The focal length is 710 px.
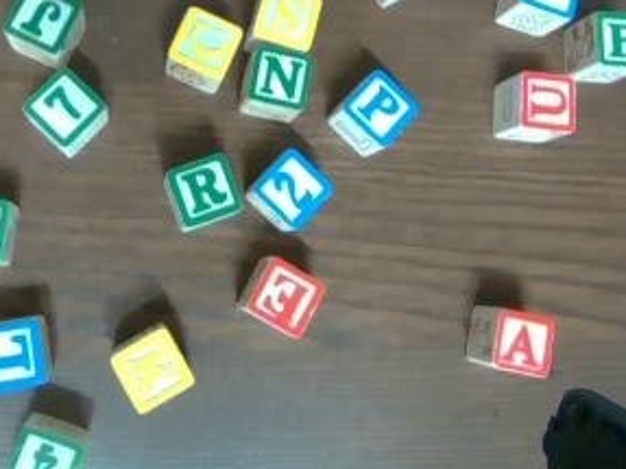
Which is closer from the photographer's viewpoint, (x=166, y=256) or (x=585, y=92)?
(x=166, y=256)

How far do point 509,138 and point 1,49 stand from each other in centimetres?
28.1

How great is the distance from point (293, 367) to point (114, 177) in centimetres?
13.5

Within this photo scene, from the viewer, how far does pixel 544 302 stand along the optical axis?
0.41 metres

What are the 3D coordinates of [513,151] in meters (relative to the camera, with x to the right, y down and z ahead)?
(0.110, -0.047, 0.414)

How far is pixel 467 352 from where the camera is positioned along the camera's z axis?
1.309 feet

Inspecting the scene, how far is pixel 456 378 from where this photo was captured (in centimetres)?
39.8

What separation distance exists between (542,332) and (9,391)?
0.27 metres

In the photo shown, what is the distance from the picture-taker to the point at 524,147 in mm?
415

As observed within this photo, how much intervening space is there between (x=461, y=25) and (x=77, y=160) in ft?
0.74

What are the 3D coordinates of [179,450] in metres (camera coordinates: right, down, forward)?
(-0.068, 0.108, 0.359)

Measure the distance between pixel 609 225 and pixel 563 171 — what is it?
4.0 centimetres

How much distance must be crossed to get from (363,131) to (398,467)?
6.87 inches

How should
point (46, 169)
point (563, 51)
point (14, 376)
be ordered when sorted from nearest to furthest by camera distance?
point (14, 376) < point (46, 169) < point (563, 51)

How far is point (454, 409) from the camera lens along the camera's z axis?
39.6cm

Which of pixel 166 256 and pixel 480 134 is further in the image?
pixel 480 134

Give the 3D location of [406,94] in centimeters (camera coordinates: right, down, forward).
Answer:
(4.6, -7.1, 36.7)

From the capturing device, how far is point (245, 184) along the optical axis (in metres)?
0.37

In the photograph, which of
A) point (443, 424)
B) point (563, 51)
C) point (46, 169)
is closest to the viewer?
point (46, 169)

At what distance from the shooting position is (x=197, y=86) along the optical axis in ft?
1.20

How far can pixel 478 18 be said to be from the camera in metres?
0.41

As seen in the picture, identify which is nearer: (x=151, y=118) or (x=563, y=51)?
(x=151, y=118)

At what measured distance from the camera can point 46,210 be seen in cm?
34.7
